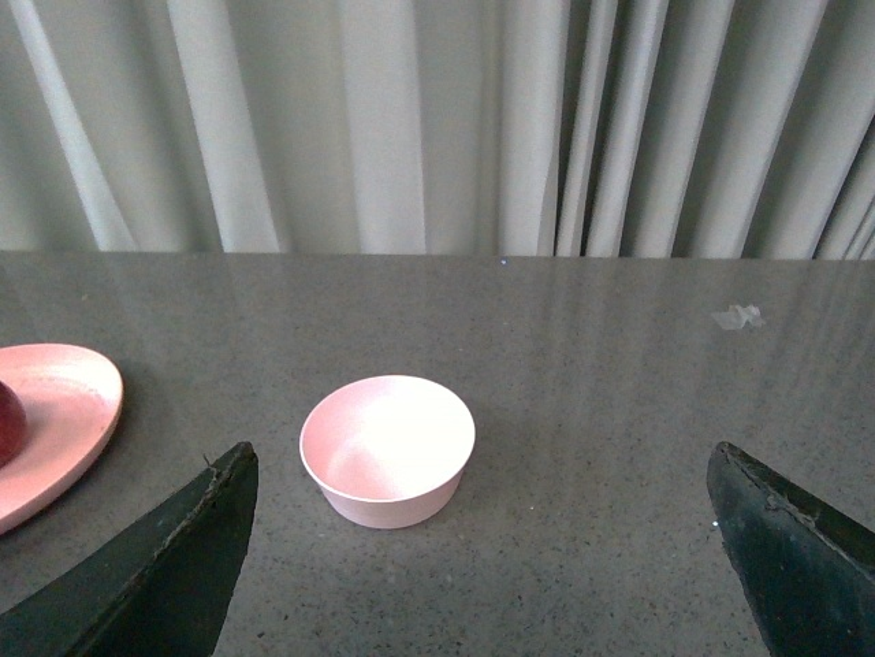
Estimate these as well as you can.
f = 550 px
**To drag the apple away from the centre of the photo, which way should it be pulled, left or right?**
left

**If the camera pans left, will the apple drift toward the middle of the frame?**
yes

